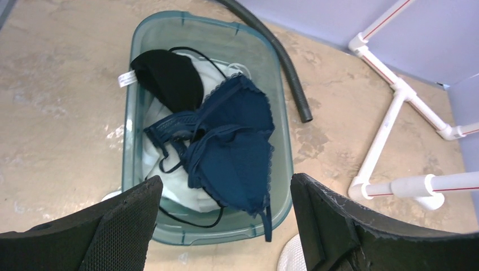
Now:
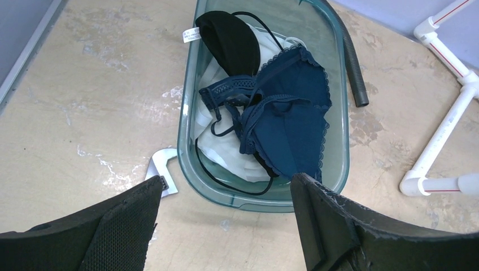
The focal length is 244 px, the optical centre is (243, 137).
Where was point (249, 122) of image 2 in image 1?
[193, 158]
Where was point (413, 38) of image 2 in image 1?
[349, 51]
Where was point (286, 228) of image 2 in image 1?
[246, 250]
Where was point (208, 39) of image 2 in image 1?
[145, 82]
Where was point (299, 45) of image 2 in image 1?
[239, 73]
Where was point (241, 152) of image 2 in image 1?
[190, 186]
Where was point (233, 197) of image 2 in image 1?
[183, 235]
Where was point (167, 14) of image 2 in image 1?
[105, 52]
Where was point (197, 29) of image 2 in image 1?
[133, 72]
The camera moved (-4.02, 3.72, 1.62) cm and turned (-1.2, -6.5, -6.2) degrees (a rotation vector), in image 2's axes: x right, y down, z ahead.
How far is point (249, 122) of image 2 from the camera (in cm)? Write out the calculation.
In image 1: (193, 158)
Lens distortion: small
Without the rotation = (193, 158) rotated by (1.2, 6.5, 6.2) degrees = (220, 149)
Shift in x = 220 - 249 = -29 px
Pixels from centre = 220 - 243 = -23 px
Depth = (focal length · move right - pixels from centre · move ahead) / shift = (244 · (-4.02) - (-23) · 1.62) / (-29) = (-980.88 - (-37.26)) / (-29) = -943.62 / (-29) = 32.5 cm
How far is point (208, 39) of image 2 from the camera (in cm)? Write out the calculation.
In image 1: (145, 82)
Lens distortion: small
Without the rotation = (145, 82) rotated by (1.2, 6.5, 6.2) degrees = (182, 70)
Shift in y = 70 - 39 = 31 px
Pixels from centre = 70 - 137 = -67 px
Depth = (focal length · move down - pixels from centre · move ahead) / shift = (244 · 3.72 - (-67) · 1.62) / 31 = (907.68 - (-108.54)) / 31 = 1016.22 / 31 = 32.8 cm
